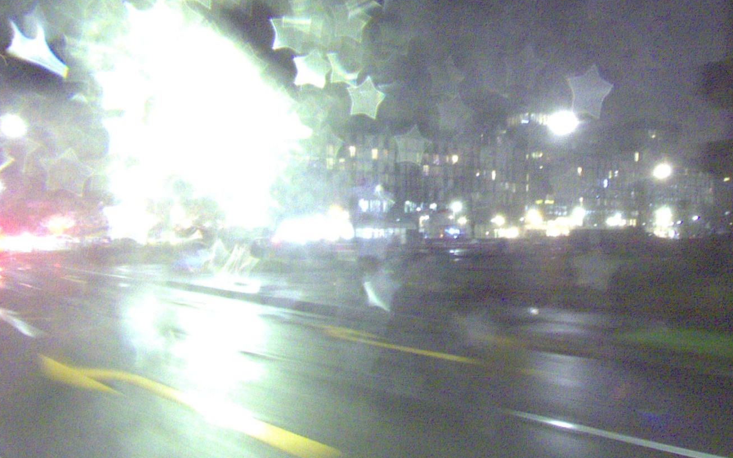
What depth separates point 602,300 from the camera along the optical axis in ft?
34.5

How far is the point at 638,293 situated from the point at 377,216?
220 ft

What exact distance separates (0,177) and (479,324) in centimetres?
4554

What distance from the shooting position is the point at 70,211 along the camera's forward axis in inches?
1464

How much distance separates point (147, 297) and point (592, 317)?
10.6m

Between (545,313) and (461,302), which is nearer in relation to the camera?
(545,313)

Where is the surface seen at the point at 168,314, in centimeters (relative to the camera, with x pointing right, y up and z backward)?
(-383, -164, -1117)

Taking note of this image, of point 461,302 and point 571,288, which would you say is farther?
point 461,302

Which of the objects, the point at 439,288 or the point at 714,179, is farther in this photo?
the point at 714,179

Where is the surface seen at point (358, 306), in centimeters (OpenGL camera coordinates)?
(-14, -148, -1099)

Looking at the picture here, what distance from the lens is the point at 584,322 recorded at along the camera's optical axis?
10.7 metres

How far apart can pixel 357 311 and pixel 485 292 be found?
3597mm

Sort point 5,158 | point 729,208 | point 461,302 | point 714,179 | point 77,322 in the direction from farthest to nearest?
point 5,158 > point 714,179 > point 729,208 > point 461,302 > point 77,322

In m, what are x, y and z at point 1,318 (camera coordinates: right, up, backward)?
(-6.73, -1.62, -10.83)

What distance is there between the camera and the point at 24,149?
46024mm

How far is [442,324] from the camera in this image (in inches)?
524

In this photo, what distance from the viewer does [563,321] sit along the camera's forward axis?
36.1 feet

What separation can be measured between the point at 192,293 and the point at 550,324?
9.23 metres

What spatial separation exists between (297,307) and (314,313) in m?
0.59

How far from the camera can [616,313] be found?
32.5 ft

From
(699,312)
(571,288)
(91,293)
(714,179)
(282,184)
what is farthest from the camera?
(282,184)

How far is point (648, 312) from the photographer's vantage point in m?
9.60

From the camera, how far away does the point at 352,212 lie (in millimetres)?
75760
